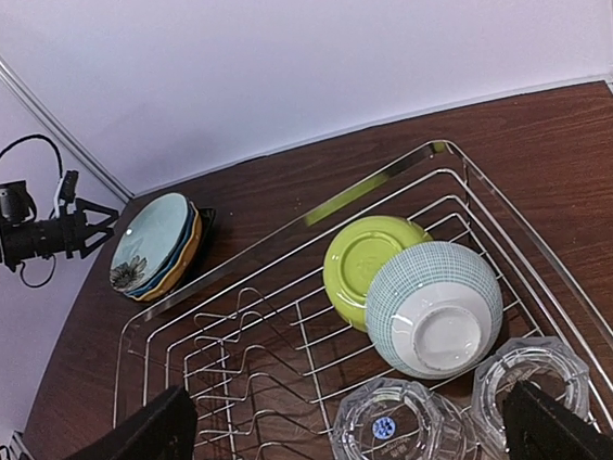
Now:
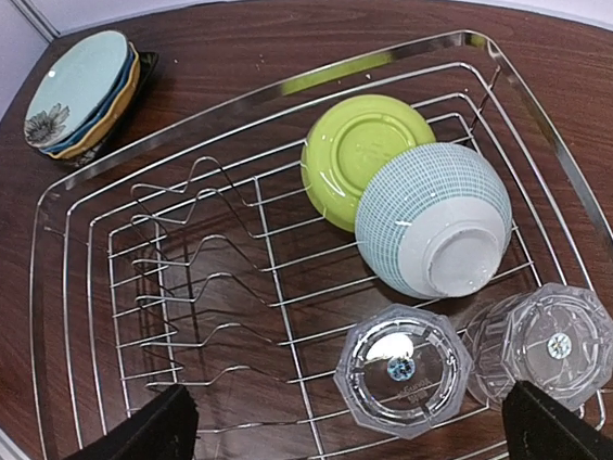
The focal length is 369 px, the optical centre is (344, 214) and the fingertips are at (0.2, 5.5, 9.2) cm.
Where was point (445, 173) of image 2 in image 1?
[418, 267]
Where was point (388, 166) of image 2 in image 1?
[379, 272]
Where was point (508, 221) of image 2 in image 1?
[492, 296]
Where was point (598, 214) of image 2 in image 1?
[566, 274]
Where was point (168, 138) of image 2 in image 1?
[219, 276]
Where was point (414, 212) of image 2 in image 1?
[397, 304]
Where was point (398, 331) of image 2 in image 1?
[381, 399]
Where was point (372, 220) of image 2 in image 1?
[371, 318]
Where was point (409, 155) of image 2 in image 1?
[393, 260]
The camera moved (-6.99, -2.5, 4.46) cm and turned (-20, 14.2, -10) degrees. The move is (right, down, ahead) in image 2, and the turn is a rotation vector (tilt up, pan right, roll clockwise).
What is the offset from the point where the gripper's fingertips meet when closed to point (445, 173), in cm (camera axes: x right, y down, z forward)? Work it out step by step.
Same point in image 1: (418, 267)
Lens distortion: small
Corrected for the turn = (418, 267) rotated by (20, -14.2, 10) degrees = (326, 141)
Disparity in x = 326 - 445 = -119 px
Pixels from centre = 326 - 344 = -18 px
Depth = (focal length * move right - pixels from centre * move ahead) / disparity = (369 * (-6.99) - (-18) * 4.46) / (-119) = (-2579.31 - (-80.28)) / (-119) = -2499.03 / (-119) = 21.0 cm
Right of the camera ~ 5.9 cm
Down from the camera ~ -2.4 cm
Offset = (right, down, depth) - fingertips = (5.9, -2.4, 21.0) - (0.2, 5.5, 9.2) = (5.7, -7.9, 11.8) cm
Is that point where the fingertips would close? no
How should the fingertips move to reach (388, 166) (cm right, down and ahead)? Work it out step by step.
Same point in image 1: (379, 272)
Lens distortion: small
Corrected for the turn = (379, 272) rotated by (20, -14.2, 10) degrees = (287, 139)
Disparity in x = 287 - 388 = -101 px
Pixels from centre = 287 - 344 = -57 px
Depth = (focal length * move right - pixels from centre * move ahead) / disparity = (369 * (-6.99) - (-57) * 4.46) / (-101) = (-2579.31 - (-254.22)) / (-101) = -2325.09 / (-101) = 23.0 cm
Right of the camera = (x - centre x) * depth / focal length = (388 - 344) * 23.0 / 369 = 2.7 cm
Down from the camera = (y - centre y) * depth / focal length = (166 - 214) * 23.0 / 369 = -3.0 cm
Offset = (right, down, depth) - fingertips = (2.7, -3.0, 23.0) - (0.2, 5.5, 9.2) = (2.5, -8.5, 13.8) cm
Is that point where the fingertips would close? no
